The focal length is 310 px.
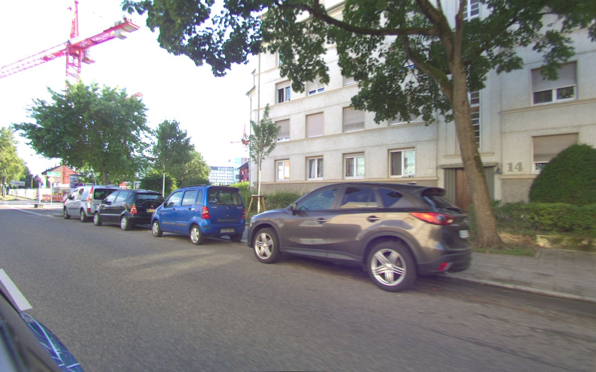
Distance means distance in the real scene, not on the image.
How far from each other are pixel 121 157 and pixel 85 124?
4.02 m

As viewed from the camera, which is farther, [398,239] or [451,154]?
[451,154]

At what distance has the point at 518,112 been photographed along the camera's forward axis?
47.0 feet

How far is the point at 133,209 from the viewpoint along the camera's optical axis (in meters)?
11.6

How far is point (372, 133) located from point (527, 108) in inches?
301

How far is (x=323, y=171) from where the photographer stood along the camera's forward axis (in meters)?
21.4

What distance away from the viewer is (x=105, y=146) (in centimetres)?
2566

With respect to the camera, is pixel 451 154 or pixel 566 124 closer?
pixel 566 124

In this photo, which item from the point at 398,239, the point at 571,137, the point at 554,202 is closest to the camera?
the point at 398,239

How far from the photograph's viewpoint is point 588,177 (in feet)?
28.9

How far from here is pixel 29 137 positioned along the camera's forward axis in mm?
23339

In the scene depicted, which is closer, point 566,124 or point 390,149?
point 566,124

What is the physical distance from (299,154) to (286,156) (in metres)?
1.20

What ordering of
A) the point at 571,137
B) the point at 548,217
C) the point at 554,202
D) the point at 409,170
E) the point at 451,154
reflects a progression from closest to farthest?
the point at 548,217, the point at 554,202, the point at 571,137, the point at 451,154, the point at 409,170

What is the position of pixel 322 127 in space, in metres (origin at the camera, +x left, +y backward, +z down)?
(-2.02, -21.96, -3.95)

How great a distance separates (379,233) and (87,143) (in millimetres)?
27461

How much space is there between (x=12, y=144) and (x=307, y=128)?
292ft

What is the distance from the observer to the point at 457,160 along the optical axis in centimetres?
1600

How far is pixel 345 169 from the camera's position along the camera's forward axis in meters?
20.6

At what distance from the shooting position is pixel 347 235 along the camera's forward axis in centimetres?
508

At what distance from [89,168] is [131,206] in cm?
2176

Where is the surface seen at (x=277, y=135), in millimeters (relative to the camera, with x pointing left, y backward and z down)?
(701, -14049, -2173)

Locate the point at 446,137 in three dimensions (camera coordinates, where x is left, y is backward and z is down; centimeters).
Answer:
(-813, -1645, -245)
